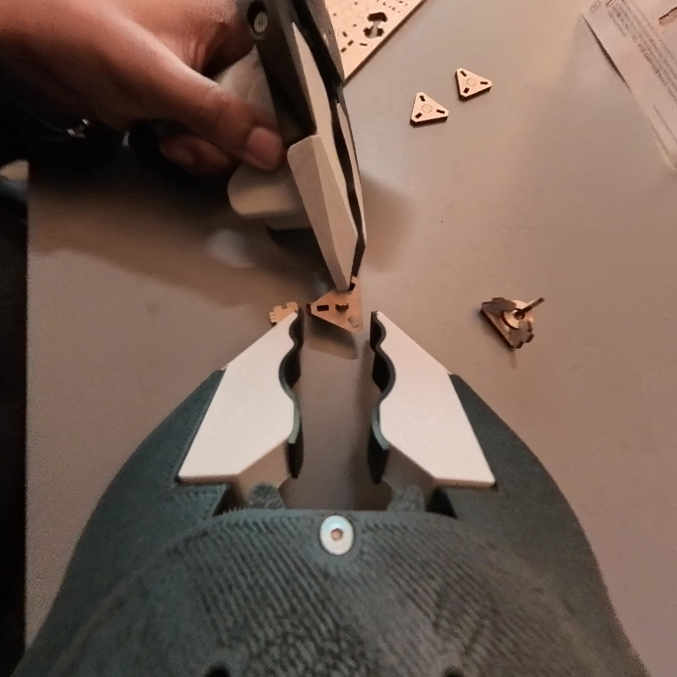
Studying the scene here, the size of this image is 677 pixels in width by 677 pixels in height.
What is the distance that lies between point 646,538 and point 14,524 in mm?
311

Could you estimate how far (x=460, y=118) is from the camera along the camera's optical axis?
21.3 centimetres

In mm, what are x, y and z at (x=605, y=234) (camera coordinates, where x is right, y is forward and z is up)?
(182, 193, 71)

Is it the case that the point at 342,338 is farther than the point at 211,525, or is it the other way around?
the point at 342,338

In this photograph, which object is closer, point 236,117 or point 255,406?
point 255,406

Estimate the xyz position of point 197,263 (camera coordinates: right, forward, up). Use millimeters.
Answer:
(-84, 170, 45)

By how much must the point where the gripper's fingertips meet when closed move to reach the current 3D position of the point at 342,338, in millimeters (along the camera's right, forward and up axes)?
(2, 10, -14)

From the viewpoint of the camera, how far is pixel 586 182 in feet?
0.668

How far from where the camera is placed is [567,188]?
20.1cm

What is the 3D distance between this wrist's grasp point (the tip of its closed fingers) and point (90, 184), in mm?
179

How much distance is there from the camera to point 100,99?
0.132m

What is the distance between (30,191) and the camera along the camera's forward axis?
0.574ft

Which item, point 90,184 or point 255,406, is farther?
point 90,184

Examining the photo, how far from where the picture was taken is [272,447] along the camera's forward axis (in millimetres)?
68

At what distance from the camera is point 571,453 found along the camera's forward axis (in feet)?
0.504

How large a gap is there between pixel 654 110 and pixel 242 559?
0.377 meters

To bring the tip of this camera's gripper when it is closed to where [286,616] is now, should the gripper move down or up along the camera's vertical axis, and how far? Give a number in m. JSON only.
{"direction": "down", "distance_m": 0.055}

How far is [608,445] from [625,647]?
0.156 meters

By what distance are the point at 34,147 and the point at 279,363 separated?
210 millimetres

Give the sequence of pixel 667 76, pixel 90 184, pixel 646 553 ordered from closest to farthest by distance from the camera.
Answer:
pixel 646 553
pixel 90 184
pixel 667 76

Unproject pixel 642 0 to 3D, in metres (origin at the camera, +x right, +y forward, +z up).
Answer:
(0.238, 0.222, 0.264)

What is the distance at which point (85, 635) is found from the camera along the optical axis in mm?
40

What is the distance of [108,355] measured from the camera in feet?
0.500

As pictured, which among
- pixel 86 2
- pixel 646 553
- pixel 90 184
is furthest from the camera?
pixel 90 184

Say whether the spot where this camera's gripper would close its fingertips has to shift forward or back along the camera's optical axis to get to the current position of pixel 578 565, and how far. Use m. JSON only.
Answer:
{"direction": "back", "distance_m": 0.103}

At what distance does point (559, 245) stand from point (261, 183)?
0.626 ft

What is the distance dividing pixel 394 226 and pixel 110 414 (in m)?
0.193
